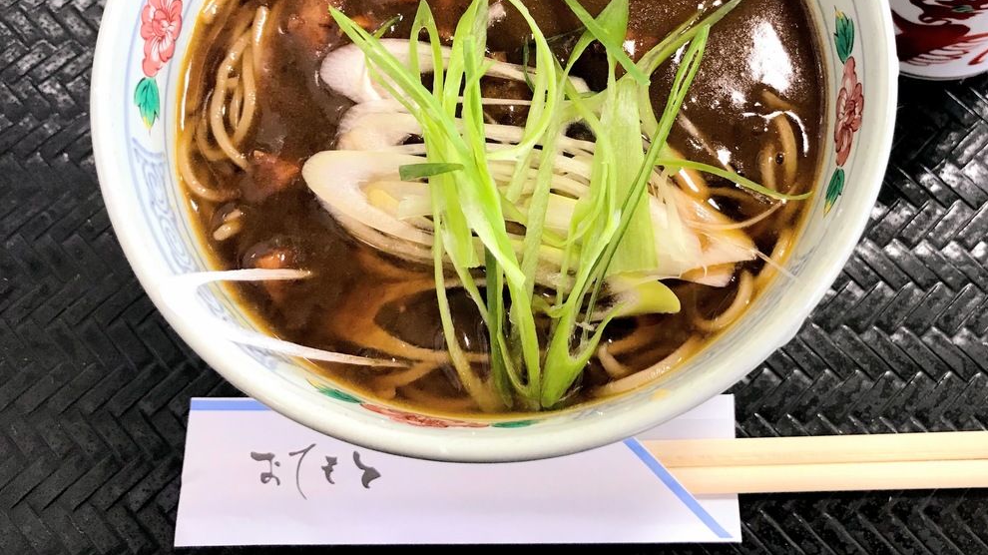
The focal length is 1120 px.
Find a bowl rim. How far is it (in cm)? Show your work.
Position in the image: (599, 422)
Edges: (120, 237), (886, 3)
Apparent size = sqrt((886 - 120)^2 + (237 - 3)^2) = 801 px
Actual size ≈ 16.3 cm
Distance = focal length * actual size / apparent size = 1120 * 16.3 / 801 = 22.8 cm
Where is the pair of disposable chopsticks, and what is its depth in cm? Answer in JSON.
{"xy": [879, 460], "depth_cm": 28.0}
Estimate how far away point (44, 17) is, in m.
0.313
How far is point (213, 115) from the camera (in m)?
0.264
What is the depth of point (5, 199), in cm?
29.9
